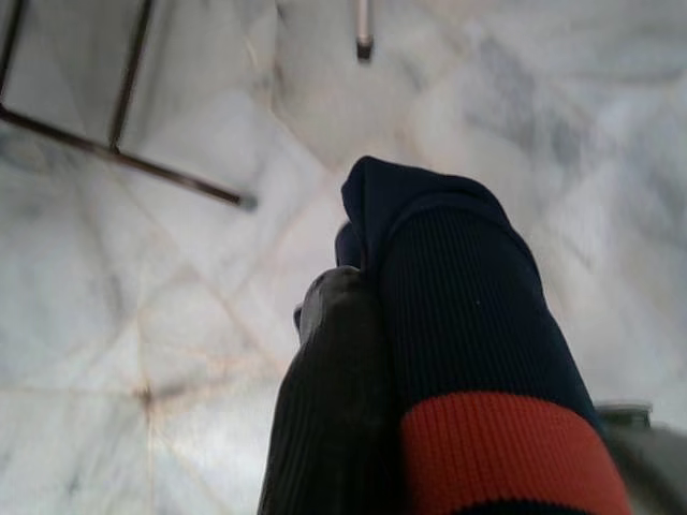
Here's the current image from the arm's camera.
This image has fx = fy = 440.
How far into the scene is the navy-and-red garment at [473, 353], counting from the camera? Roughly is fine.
Roughly 6 centimeters.
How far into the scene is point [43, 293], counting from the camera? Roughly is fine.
Roughly 81 centimeters.
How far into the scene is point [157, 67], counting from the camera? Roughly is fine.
Roughly 80 centimeters.
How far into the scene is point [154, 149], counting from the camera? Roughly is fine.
Roughly 78 centimeters.
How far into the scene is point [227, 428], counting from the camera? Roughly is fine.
Roughly 69 centimeters.
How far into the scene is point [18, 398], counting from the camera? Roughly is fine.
Roughly 80 centimeters.
